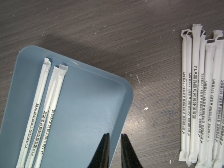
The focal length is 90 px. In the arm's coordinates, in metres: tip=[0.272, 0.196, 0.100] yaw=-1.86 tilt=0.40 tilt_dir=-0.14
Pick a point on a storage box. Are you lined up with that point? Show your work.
Storage box: pixel (81, 102)
Going straight down, the gripper lands at: (121, 110)
Offset right in the image ≈ -0.077 m
Offset up in the image ≈ 0.014 m
Image right, in the arm's axes = (cos(yaw), sin(yaw)) = (cos(-1.86), sin(-1.86)) = (-0.285, -0.958)
Image up, in the arm's axes = (-sin(yaw), cos(yaw)) = (0.958, -0.285)
Move = offset right · image right + offset up · image up = -0.077 · (-0.285, -0.958) + 0.014 · (0.958, -0.285) = (0.035, 0.070) m
Goal = tip + move = (0.272, 0.196) + (0.035, 0.070) = (0.307, 0.266) m
Distance to move = √(0.035² + 0.070²) = 0.078 m
Lined up (within 0.02 m)? 0.078 ≥ 0.02, so no
